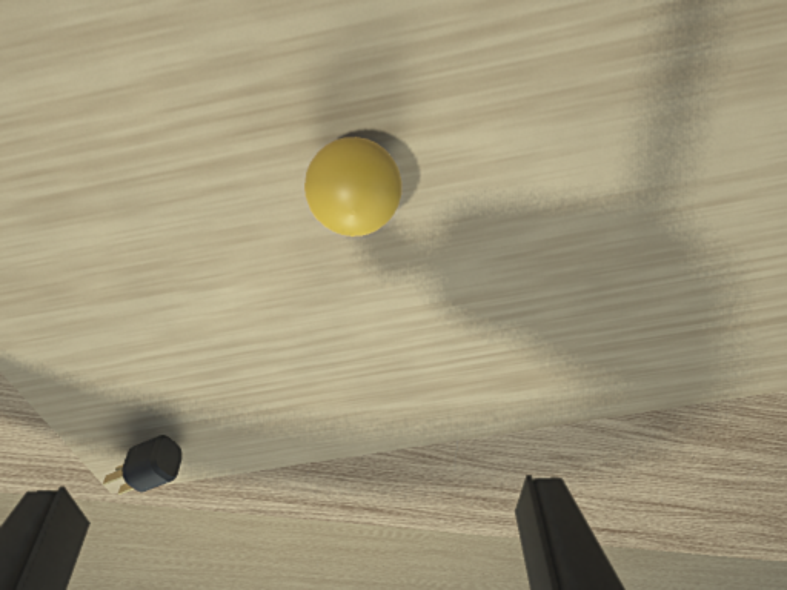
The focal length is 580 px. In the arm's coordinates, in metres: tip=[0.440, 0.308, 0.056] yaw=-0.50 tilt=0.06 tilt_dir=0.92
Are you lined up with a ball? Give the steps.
Ball: pixel (352, 186)
Where the gripper would land: (327, 188)
Gap right in the image ~ 0.009 m
Gap up in the image ~ 0.002 m
Image right, in the arm's axes = (cos(yaw), sin(yaw)) = (cos(-0.50), sin(-0.50)) = (0.878, -0.479)
Image up, in the arm's axes = (-sin(yaw), cos(yaw)) = (0.479, 0.878)
Move = gap right * image right + gap up * image up = 0.009 * (0.878, -0.479) + 0.002 * (0.479, 0.878) = (0.009, -0.003) m
New position = tip + move = (0.440, 0.308) + (0.009, -0.003) = (0.449, 0.305) m
Length of the move = sqrt(0.009**2 + (-0.003)**2) = 0.009 m
Lined up (within 0.02 m)? 0.009 < 0.02, so yes
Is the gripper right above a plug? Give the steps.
Plug: pixel (148, 466)
Where the gripper would land: (327, 188)
Gap right in the image ~ -0.117 m
Gap up in the image ~ -0.189 m
Image right, in the arm's axes = (cos(yaw), sin(yaw)) = (cos(-0.50), sin(-0.50)) = (0.878, -0.479)
Image up, in the arm's axes = (-sin(yaw), cos(yaw)) = (0.479, 0.878)
Move = gap right * image right + gap up * image up = -0.117 * (0.878, -0.479) + (-0.189) * (0.479, 0.878) = (-0.193, -0.110) m
New position = tip + move = (0.440, 0.308) + (-0.193, -0.110) = (0.247, 0.198) m
Length of the move = sqrt((-0.193)**2 + (-0.110)**2) = 0.222 m
Lined up (within 0.02 m)? 0.222 >= 0.02, so no
